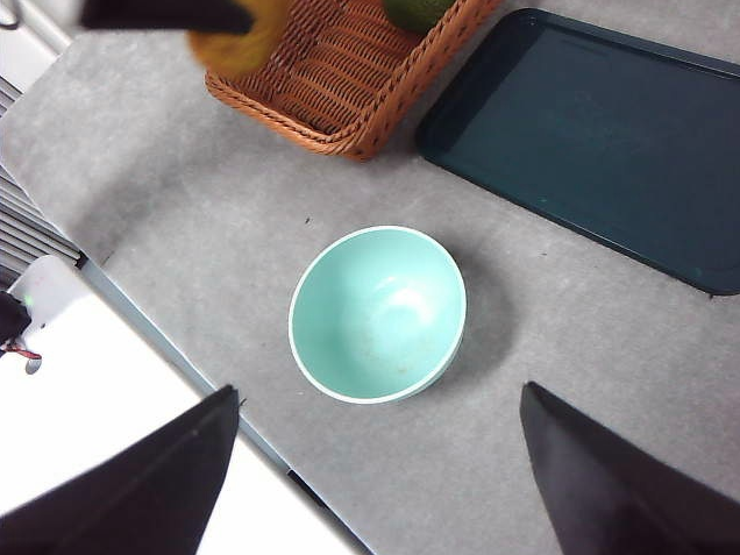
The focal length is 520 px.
the point at (136, 48) depth from viewpoint = 64.1 cm
deeper of the point at (142, 331) and the point at (635, 477) = the point at (142, 331)
the point at (613, 63) depth = 40.4 cm
the point at (367, 230) z distance from camera = 36.5 cm
nearer to lens (the point at (417, 210) / the point at (681, 410)) = the point at (681, 410)
